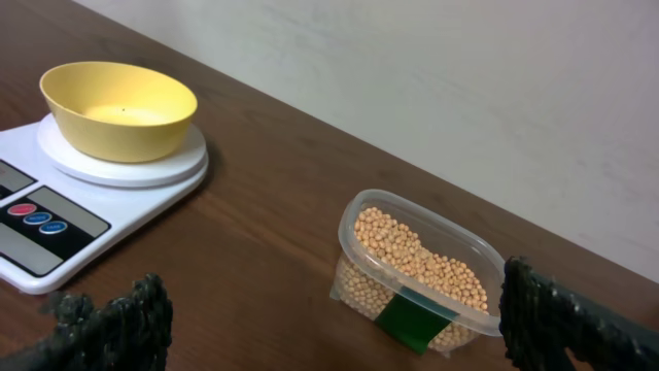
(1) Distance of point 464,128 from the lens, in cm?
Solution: roughly 55.4cm
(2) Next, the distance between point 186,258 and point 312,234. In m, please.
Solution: roughly 0.130m
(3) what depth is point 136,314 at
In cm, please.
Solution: roughly 8.4cm
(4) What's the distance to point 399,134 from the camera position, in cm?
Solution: roughly 59.1cm
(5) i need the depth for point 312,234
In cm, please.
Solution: roughly 36.0cm
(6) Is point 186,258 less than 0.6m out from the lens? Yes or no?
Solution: yes
